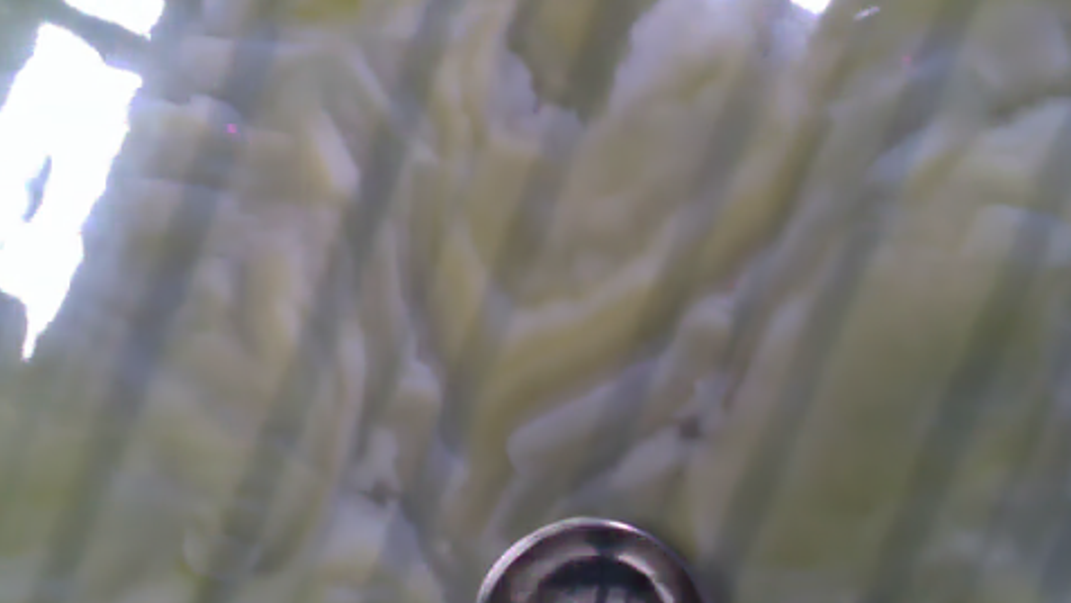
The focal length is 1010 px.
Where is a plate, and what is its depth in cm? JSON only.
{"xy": [592, 592], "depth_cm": 25.3}
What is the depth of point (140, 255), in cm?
25.8
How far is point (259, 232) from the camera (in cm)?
25.8
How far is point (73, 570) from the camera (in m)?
0.263
